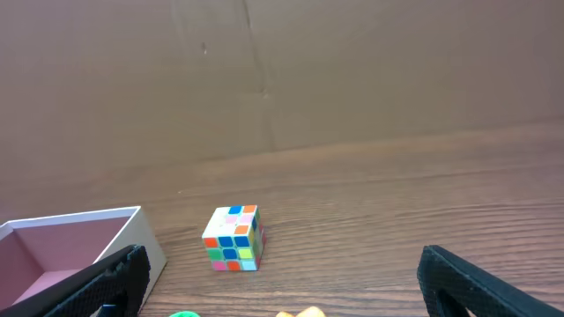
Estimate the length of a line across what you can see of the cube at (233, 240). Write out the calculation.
Real span: about 7.7 cm
Endpoints: (233, 206), (233, 270)
Span in pixels = 270 - 206 = 64 px
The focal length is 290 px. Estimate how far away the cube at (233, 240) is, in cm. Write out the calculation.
Distance from the camera = focal length * real span / span in pixels = 290 * 7.7 / 64 = 34.9 cm
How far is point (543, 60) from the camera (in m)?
0.52
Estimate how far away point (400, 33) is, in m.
0.52
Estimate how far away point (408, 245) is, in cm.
33.5
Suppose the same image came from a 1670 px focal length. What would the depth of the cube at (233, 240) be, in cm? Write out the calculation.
Distance from the camera = focal length * real span / span in pixels = 1670 * 7.7 / 64 = 200.9 cm
